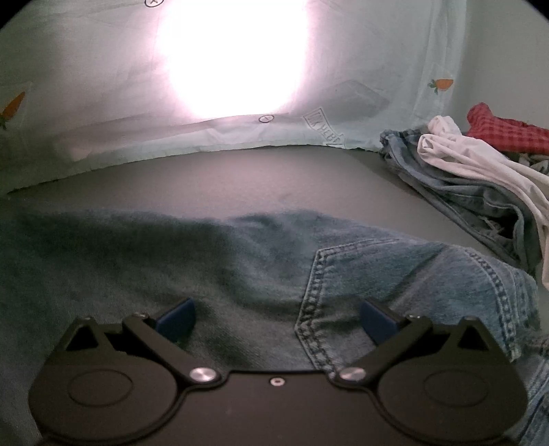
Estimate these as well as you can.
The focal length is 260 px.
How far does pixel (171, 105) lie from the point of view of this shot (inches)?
~13.2 inches
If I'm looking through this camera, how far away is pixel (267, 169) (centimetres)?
~35.9 centimetres
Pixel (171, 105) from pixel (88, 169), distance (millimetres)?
~176 millimetres
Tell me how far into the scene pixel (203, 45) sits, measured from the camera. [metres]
~0.288 metres
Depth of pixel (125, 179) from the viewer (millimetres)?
~306 millimetres
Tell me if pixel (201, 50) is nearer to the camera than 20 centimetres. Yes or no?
No
